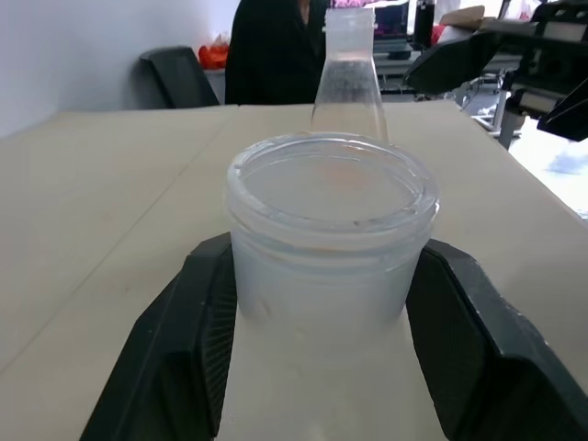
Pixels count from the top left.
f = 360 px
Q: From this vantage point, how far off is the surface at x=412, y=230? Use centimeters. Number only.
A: 7.2
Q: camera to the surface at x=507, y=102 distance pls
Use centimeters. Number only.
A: 20.3
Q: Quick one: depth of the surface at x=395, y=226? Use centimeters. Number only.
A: 7.0
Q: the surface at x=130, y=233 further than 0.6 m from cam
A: No.
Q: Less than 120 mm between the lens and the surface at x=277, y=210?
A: Yes.
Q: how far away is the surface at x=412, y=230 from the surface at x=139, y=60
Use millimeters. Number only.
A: 1032
